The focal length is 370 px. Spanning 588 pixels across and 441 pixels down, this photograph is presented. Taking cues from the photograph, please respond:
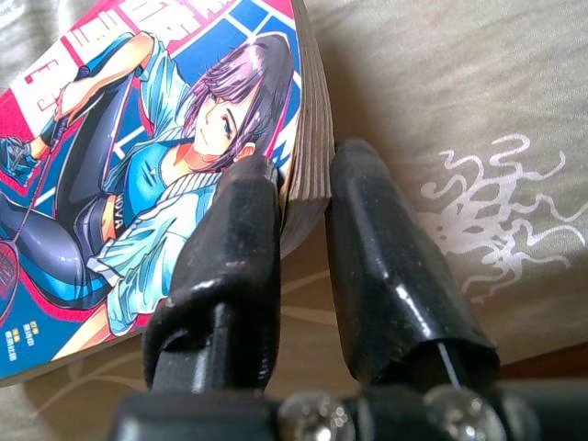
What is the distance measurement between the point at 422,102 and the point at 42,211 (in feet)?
0.569

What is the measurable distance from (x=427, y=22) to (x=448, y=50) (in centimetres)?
1.5

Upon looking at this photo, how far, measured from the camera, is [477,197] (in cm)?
13.0

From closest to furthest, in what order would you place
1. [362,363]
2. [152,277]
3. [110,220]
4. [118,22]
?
1. [362,363]
2. [152,277]
3. [110,220]
4. [118,22]

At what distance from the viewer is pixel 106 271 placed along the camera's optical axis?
13.9 cm

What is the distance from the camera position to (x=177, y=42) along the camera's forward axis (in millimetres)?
157

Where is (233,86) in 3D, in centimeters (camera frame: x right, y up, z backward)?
(-2.1, 4.8, -13.5)

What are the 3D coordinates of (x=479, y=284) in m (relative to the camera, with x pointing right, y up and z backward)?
(0.067, -0.024, -0.130)

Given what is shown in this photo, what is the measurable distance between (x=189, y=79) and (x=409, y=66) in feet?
0.286

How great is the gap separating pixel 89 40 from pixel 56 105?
0.037 meters

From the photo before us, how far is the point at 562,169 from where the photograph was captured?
125mm

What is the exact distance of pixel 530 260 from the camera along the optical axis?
127 millimetres

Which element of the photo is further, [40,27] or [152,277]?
[40,27]

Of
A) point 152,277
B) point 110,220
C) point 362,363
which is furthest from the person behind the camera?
point 110,220

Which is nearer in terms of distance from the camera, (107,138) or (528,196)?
(528,196)

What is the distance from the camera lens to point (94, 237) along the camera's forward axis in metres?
0.149

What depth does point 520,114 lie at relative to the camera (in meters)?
0.130

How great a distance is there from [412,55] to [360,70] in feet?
0.068

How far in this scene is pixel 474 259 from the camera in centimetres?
12.9

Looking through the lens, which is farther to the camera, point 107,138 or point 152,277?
point 107,138

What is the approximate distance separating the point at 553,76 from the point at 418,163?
55 mm

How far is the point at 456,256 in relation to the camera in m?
0.130

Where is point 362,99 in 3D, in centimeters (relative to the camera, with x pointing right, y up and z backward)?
(2.8, 4.5, -14.2)
